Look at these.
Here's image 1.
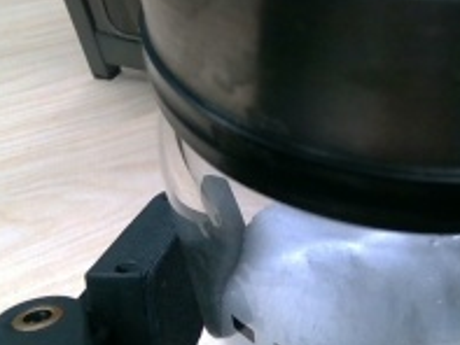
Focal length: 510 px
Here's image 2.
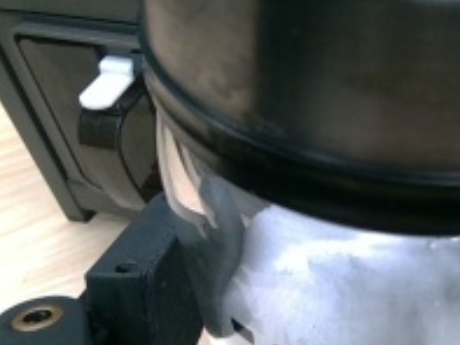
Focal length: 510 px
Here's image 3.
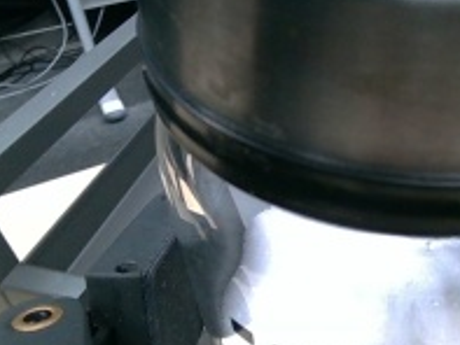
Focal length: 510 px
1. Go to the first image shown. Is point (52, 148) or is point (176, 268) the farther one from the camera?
Point (52, 148)
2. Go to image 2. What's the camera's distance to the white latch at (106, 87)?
Around 170 mm
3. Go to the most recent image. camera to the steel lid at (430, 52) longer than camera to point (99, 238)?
No
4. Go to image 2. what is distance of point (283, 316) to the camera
Around 63 mm
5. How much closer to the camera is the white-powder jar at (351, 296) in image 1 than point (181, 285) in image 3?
30 mm
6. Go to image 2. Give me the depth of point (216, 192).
Around 58 mm
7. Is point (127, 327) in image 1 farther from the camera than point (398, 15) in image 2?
Yes
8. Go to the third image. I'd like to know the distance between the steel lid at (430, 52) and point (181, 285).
Around 62 mm
